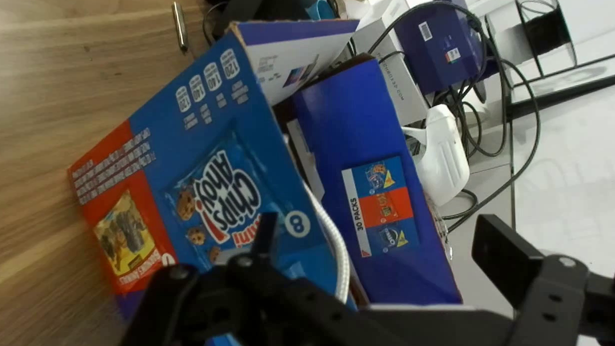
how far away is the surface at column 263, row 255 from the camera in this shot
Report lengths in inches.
Approximately 4.8 in.
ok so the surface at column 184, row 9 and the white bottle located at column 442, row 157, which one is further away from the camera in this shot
Farther: the surface at column 184, row 9
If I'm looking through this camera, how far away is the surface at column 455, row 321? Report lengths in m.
Its depth is about 0.091 m.
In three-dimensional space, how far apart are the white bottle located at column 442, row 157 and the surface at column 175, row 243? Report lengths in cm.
Around 25.4 cm, point to point.
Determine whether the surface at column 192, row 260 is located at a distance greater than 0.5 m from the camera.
nope
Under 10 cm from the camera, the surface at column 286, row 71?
nope
